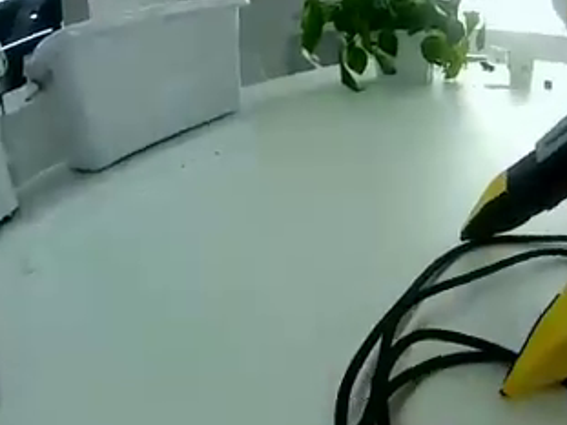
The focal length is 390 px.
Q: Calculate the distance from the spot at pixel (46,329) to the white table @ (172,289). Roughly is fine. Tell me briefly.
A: roughly 11 cm
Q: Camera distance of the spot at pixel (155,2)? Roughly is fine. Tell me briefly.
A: 242 cm.
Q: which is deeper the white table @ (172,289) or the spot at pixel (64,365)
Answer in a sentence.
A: It's the white table @ (172,289).
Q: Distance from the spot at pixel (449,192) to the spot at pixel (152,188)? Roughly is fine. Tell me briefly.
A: roughly 32 cm
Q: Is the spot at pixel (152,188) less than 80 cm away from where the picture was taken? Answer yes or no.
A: Yes
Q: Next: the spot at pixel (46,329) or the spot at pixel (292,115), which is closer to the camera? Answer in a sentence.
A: The nearer one is the spot at pixel (46,329).
